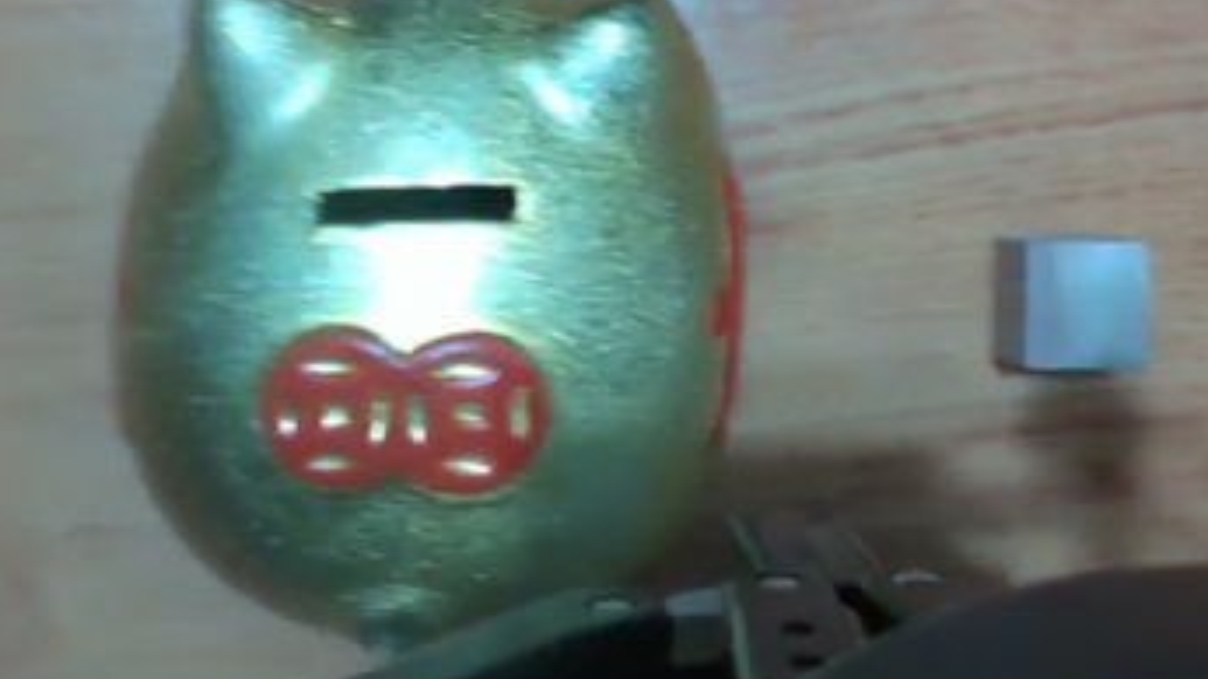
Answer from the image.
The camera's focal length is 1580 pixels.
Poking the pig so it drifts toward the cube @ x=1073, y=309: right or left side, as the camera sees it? left
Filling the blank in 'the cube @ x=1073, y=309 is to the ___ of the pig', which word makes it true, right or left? right
